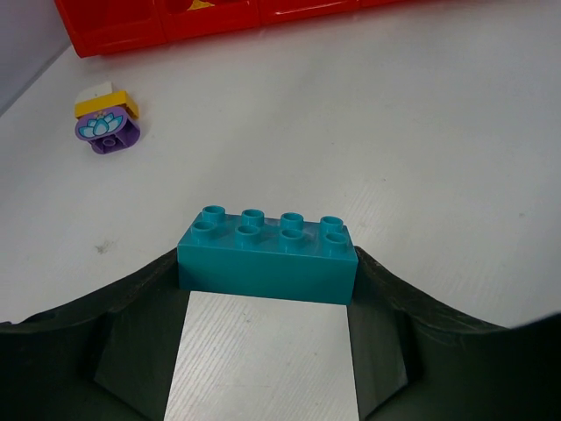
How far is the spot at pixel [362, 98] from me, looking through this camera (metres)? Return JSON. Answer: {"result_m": 0.389}
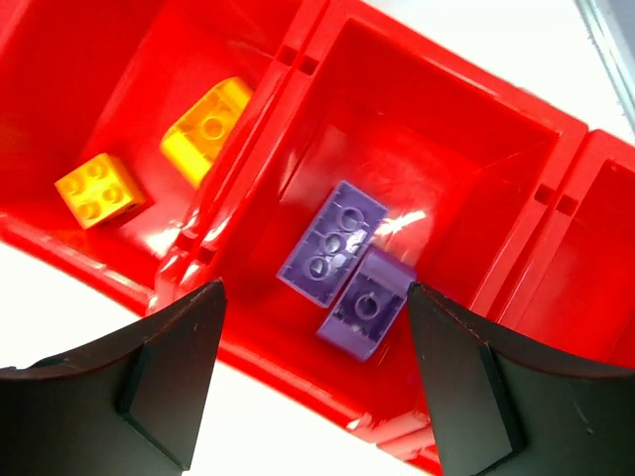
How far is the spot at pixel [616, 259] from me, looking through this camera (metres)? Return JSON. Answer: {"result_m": 0.229}
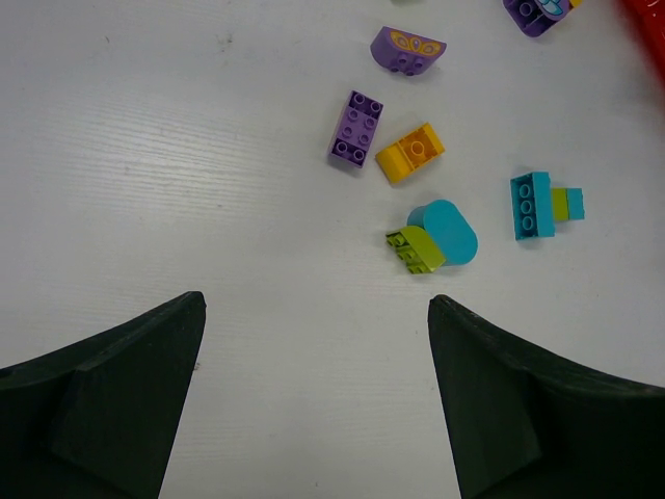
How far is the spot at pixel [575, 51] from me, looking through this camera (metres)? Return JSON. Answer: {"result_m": 0.450}
